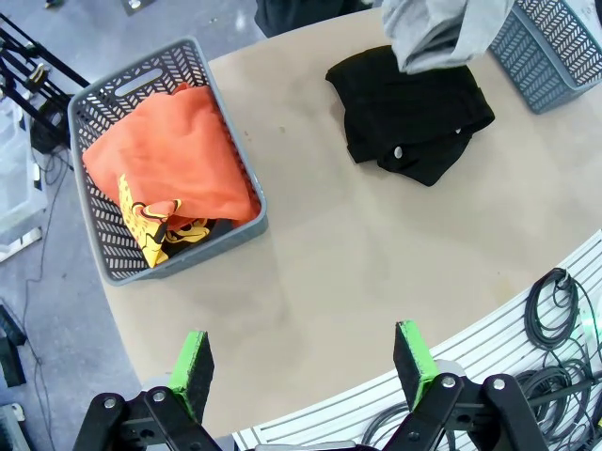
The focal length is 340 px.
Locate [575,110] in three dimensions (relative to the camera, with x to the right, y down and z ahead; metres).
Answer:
(0.603, -0.257, 0.533)

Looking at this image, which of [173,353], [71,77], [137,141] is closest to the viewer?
[137,141]

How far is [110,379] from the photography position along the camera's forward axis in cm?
131.2

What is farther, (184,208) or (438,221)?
(438,221)

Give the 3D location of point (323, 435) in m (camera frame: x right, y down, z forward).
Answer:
(0.047, 0.411, 0.584)

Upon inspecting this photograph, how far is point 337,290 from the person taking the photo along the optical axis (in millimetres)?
490

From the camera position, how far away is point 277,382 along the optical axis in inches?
18.56

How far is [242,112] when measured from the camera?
0.536 metres

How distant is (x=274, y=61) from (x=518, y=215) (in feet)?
1.658

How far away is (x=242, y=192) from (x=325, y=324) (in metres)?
0.228

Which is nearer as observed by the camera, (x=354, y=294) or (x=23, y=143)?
(x=354, y=294)

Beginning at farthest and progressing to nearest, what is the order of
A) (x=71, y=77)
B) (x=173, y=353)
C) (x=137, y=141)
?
(x=71, y=77) > (x=173, y=353) > (x=137, y=141)

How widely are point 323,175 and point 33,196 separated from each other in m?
1.619

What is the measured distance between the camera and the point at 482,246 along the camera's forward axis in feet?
1.621

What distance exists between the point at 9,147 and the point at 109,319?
112.3 cm

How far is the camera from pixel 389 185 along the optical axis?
1.678 ft

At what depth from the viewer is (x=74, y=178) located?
1.473 metres

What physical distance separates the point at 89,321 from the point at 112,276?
129.8cm

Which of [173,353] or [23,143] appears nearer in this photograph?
[173,353]

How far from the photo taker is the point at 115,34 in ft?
5.317

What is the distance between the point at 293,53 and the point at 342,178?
252 millimetres

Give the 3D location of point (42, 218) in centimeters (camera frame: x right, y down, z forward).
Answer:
(-136.4, -4.9, 144.4)

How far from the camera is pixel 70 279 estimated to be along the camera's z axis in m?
1.391
